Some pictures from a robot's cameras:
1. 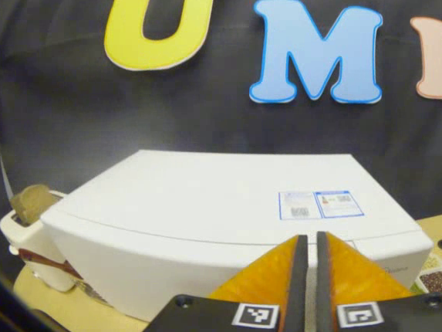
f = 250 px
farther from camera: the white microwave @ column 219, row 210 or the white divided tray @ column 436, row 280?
white divided tray

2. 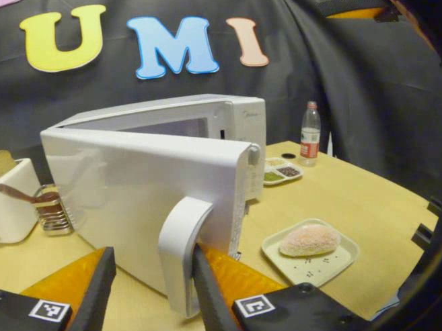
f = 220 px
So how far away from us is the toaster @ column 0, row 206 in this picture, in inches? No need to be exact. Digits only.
10

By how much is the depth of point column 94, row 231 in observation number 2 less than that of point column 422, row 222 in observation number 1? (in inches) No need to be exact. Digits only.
9

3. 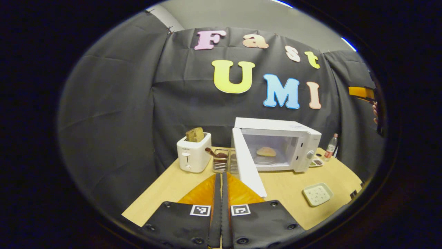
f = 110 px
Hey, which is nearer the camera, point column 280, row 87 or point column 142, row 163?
point column 142, row 163

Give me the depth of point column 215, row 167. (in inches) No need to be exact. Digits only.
21

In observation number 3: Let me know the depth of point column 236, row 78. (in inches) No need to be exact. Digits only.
32

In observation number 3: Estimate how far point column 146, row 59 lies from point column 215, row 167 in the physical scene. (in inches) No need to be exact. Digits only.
41

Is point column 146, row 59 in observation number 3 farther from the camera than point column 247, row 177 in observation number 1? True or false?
true

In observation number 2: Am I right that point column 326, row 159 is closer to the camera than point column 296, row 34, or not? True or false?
true

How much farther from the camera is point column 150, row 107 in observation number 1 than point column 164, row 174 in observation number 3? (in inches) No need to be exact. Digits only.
5

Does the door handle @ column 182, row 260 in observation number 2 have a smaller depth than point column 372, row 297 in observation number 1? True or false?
false

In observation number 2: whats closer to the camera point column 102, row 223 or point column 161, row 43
point column 102, row 223

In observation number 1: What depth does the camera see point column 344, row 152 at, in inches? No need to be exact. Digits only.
24

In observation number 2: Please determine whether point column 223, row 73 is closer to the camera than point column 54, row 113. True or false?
false

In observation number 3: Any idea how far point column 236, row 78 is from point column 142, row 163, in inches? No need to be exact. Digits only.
42

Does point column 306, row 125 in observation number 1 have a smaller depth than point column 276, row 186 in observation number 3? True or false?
false

